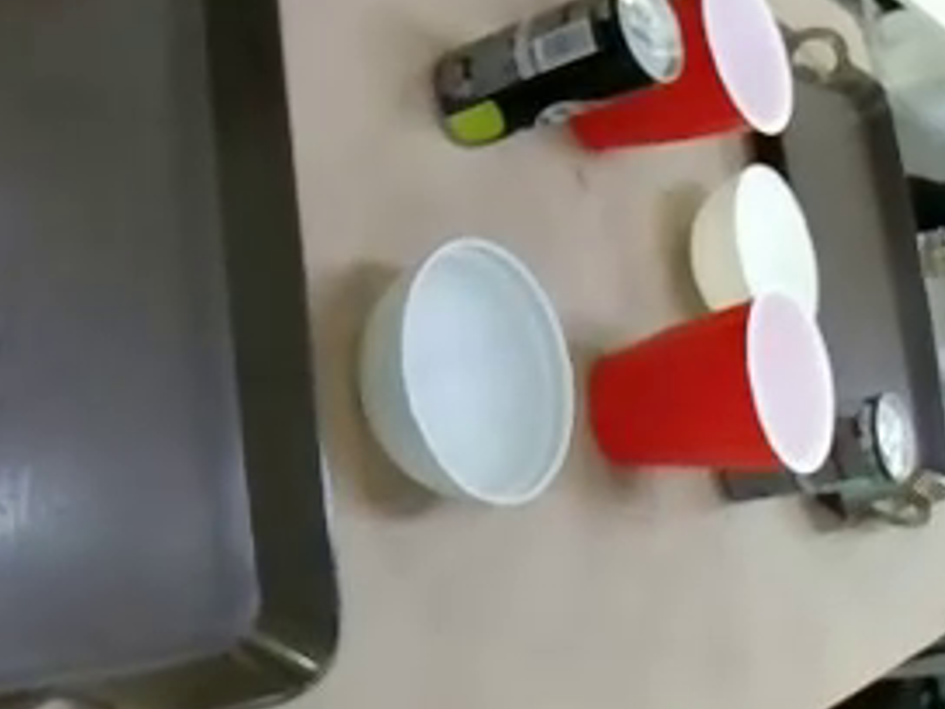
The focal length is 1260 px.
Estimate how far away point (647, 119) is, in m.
0.726
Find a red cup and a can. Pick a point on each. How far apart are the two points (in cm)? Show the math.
Red cup: pixel (724, 394), depth ≈ 64.0 cm
Can: pixel (602, 46), depth ≈ 57.9 cm
Gap in the image plane ≈ 17.7 cm
Depth gap = 64.0 - 57.9 = 6.1 cm
Total distance = √(gap in the image plane² + depth gap²) = √(17.7² + 6.1²) = 18.7 cm
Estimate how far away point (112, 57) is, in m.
0.469
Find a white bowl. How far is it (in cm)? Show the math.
Pixel: (463, 352)
Edges: (467, 241), (467, 495)
Size in pixels = 495 - 241 = 254 px
True size ≈ 11.9 cm
Depth = focal length × true size / size in pixels = 1260 × 11.9 / 254 = 59.0 cm
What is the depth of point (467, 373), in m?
0.594
